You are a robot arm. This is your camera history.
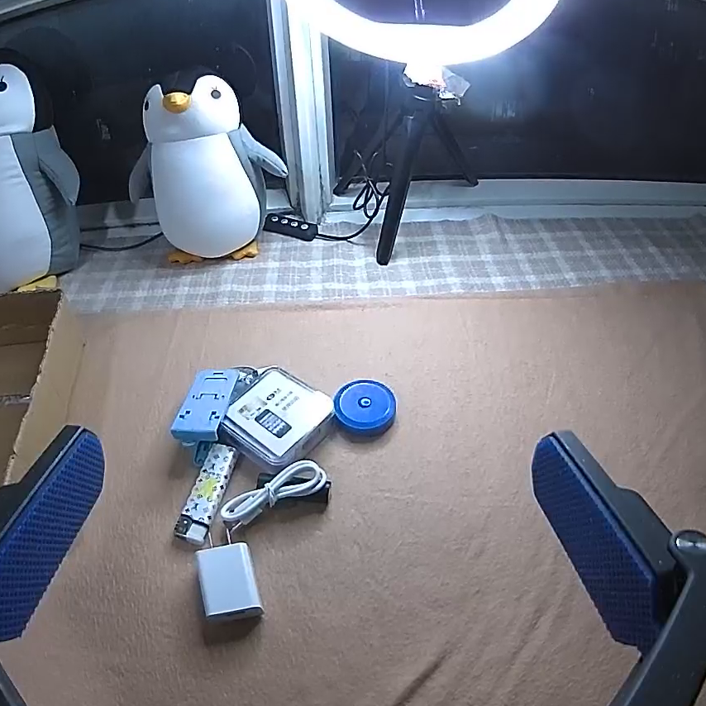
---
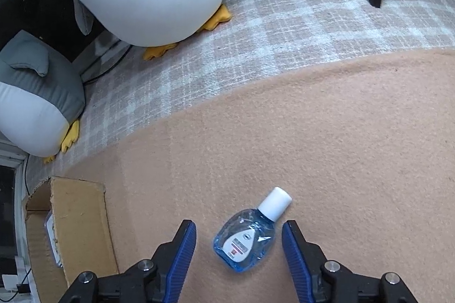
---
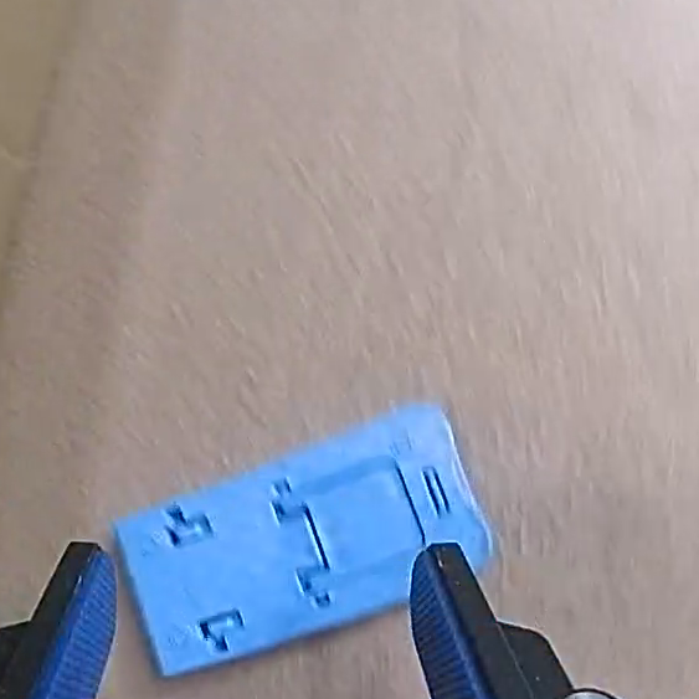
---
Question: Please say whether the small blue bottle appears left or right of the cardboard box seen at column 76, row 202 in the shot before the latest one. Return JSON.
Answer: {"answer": "right"}

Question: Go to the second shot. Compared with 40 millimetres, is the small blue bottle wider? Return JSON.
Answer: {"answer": false}

